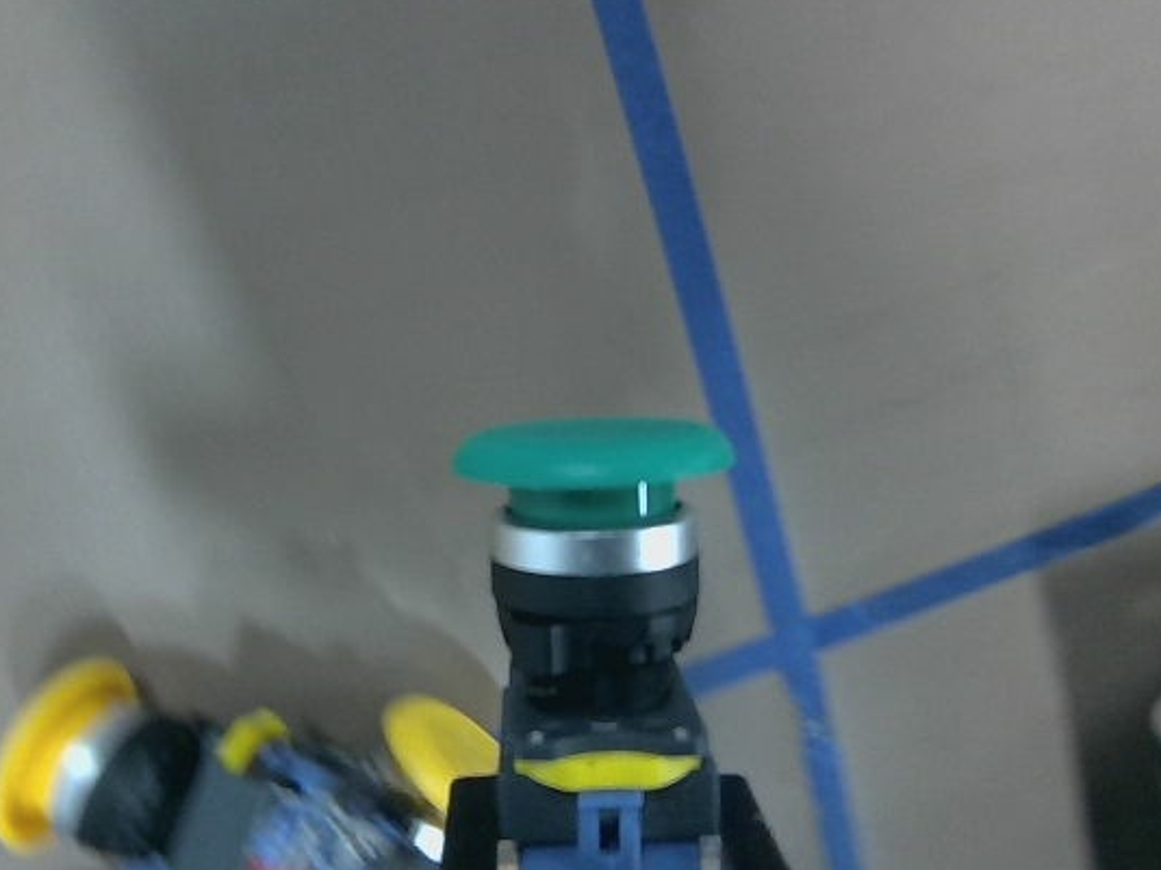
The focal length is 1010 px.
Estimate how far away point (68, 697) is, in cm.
19.5
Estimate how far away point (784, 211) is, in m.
0.220
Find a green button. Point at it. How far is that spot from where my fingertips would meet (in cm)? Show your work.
Where the fingertips would meet: at (596, 837), depth: about 16.0 cm
Green button: at (595, 456), depth: about 13.0 cm
Forward = object depth - fingertip depth = 13.0 - 16.0 = -3.0 cm
Right of the fingertips: about -0.2 cm
Down from the fingertips: about -6.0 cm
Straight-line distance = sqrt(forward^2 + right^2 + down^2) = sqrt((-3.0)^2 + (-0.2)^2 + (-6.0)^2) = 6.7 cm
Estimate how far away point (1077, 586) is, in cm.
25.6
